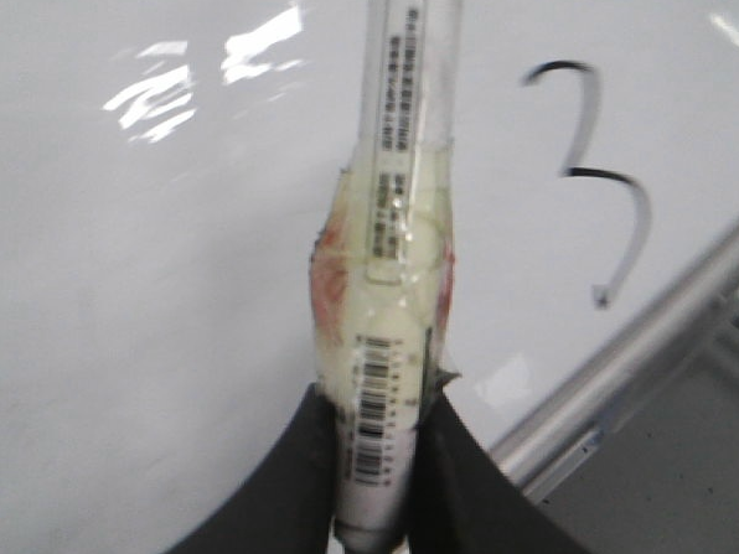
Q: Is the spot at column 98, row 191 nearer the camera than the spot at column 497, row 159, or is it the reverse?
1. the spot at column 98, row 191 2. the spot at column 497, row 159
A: 1
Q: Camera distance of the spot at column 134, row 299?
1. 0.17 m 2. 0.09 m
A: 1
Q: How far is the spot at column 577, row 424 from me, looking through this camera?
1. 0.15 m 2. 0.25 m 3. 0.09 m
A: 2
